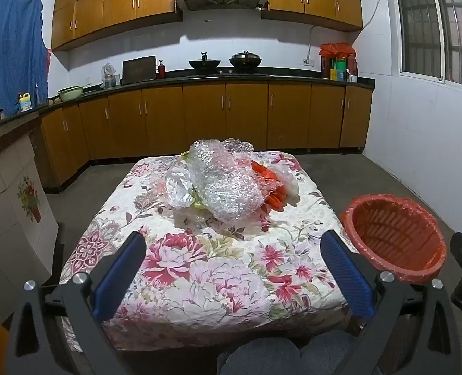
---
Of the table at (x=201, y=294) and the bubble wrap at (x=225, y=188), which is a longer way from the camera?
the bubble wrap

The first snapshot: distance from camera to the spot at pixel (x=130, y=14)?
1353 millimeters

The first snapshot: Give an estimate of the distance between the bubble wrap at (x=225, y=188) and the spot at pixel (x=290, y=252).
167 millimeters

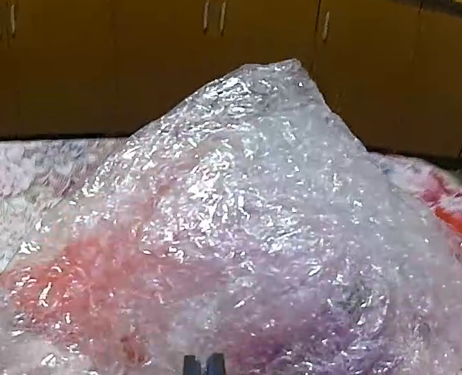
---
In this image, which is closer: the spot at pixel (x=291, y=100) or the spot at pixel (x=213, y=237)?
the spot at pixel (x=213, y=237)

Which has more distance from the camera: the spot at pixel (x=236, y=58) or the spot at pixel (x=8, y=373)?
the spot at pixel (x=236, y=58)

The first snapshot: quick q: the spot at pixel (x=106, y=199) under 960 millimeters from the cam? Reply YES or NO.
NO

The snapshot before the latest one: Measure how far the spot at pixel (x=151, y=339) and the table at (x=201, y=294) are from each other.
134 millimeters

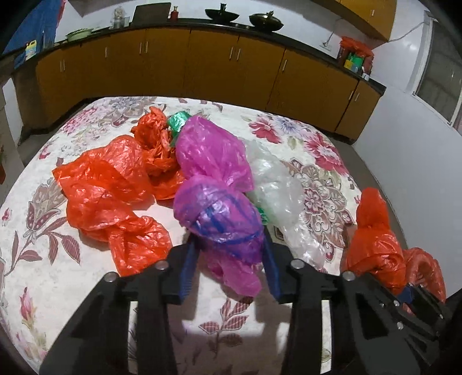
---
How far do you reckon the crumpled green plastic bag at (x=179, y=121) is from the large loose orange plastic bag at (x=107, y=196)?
86 millimeters

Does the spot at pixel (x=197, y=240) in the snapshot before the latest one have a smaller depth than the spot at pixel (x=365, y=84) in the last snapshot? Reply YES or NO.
YES

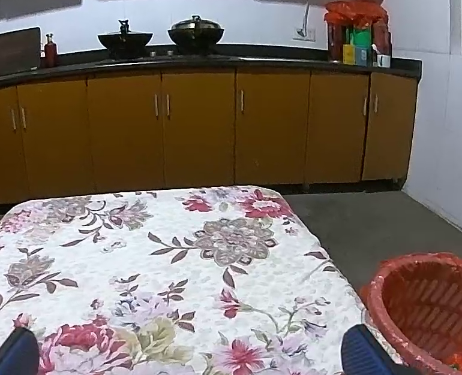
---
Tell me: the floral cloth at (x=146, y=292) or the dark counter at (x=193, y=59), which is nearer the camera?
the floral cloth

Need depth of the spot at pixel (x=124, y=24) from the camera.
1814 millimeters

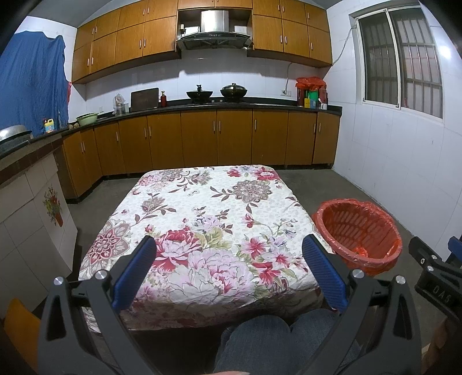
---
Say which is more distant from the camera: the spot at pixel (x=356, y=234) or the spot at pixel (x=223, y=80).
the spot at pixel (x=223, y=80)

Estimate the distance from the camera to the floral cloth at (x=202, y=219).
430 millimeters

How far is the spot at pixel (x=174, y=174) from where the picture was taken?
691 millimeters

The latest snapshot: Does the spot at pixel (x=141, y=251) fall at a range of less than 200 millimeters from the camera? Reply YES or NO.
YES

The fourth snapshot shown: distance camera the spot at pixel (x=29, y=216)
625 millimeters

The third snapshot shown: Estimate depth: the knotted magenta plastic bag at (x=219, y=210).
88 millimeters

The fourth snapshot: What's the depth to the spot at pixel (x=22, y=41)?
1968 millimeters

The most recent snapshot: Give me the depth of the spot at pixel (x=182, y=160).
1901 millimeters

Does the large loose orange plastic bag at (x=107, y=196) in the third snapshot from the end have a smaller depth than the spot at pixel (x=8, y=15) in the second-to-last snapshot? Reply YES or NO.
YES

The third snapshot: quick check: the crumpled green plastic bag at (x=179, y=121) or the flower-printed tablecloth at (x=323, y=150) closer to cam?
the crumpled green plastic bag

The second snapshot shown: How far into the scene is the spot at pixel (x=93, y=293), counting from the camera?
123 millimeters

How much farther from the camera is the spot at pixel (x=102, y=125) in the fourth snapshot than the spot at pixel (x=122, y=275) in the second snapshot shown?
1660 millimeters

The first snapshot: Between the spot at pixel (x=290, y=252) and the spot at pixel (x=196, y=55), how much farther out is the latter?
1611 millimeters

